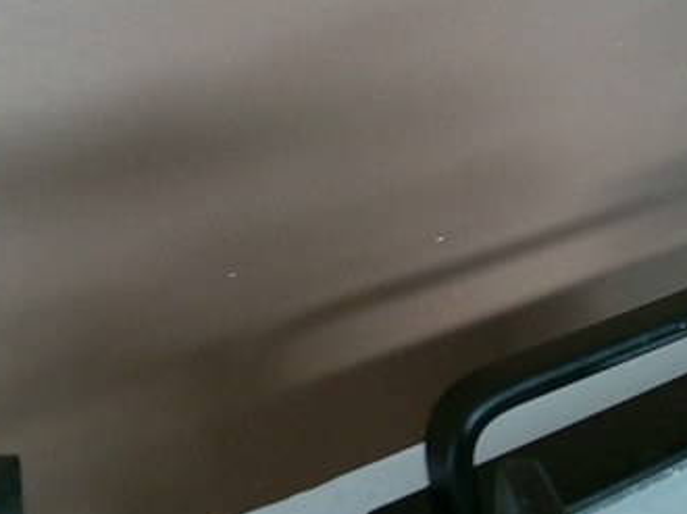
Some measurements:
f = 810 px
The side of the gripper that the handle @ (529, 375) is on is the right.
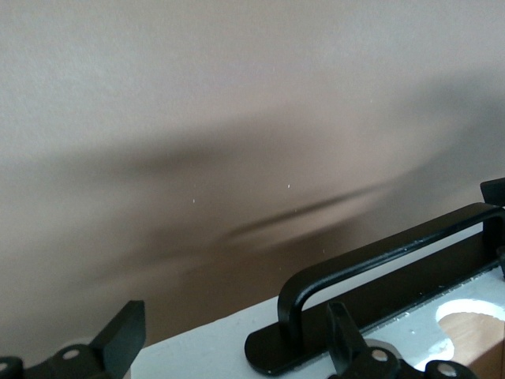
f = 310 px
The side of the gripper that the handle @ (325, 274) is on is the right.
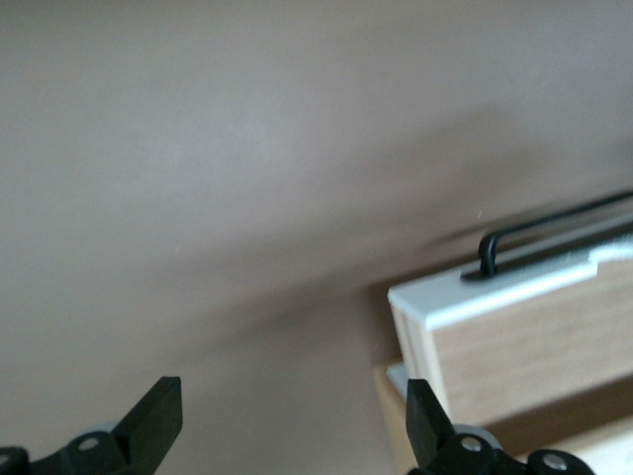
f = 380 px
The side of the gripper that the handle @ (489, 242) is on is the right.
